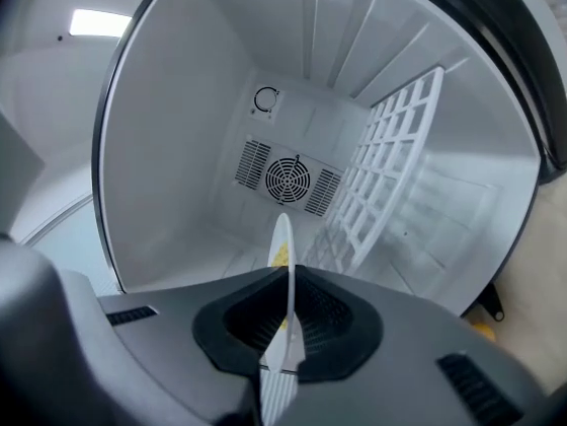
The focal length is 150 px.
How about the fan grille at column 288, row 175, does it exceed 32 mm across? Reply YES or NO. YES
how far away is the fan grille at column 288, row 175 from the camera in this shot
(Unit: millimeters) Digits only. 273
